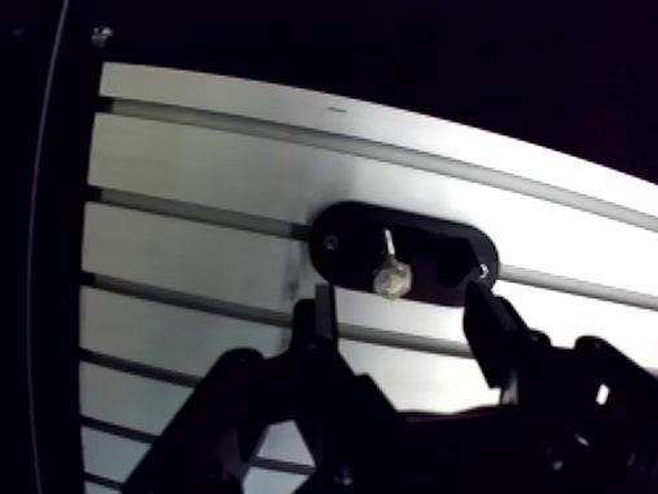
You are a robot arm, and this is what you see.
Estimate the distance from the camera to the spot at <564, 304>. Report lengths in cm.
27.9
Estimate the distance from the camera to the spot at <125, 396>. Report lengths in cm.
28.4
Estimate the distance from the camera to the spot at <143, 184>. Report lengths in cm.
25.7
